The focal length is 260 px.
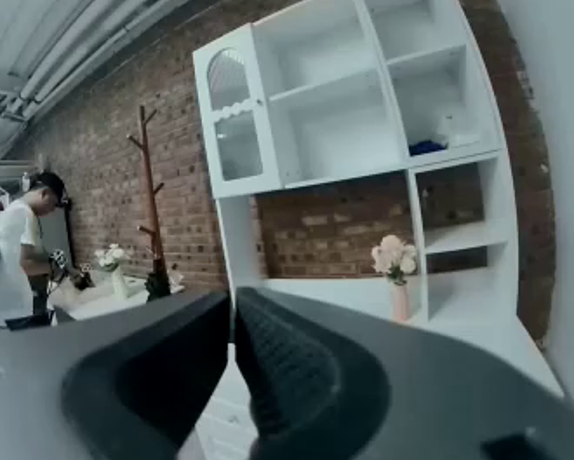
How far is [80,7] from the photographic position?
3.876ft

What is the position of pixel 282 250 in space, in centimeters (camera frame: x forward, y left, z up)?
(132.3, 2.0, -9.9)

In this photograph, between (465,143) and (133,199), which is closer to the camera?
(465,143)

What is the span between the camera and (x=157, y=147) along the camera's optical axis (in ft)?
4.897

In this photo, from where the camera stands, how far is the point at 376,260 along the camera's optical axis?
86.0 cm

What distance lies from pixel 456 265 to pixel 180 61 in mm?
1800

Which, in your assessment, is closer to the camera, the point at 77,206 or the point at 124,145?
the point at 124,145

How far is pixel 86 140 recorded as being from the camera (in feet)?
5.953

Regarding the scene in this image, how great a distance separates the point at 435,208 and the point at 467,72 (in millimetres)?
530

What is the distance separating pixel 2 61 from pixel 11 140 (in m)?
1.745

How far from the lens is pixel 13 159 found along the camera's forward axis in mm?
2849

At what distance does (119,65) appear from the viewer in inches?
59.35

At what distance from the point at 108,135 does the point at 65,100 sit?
1.086 meters

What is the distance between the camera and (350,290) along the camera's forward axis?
114.2cm

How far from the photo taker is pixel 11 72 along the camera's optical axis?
1.556 meters

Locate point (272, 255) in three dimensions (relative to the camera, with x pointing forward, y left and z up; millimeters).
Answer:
(1352, 72, -128)

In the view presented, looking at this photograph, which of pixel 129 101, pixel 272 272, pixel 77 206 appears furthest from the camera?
pixel 77 206

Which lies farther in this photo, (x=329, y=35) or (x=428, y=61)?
(x=329, y=35)

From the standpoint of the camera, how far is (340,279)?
1183 mm

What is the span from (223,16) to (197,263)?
4.881 ft

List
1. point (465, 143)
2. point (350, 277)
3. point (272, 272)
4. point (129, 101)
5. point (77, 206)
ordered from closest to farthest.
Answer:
point (465, 143), point (350, 277), point (272, 272), point (129, 101), point (77, 206)

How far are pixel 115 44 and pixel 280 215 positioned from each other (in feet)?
6.225

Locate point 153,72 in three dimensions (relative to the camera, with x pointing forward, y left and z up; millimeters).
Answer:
(1394, 879, 1040)
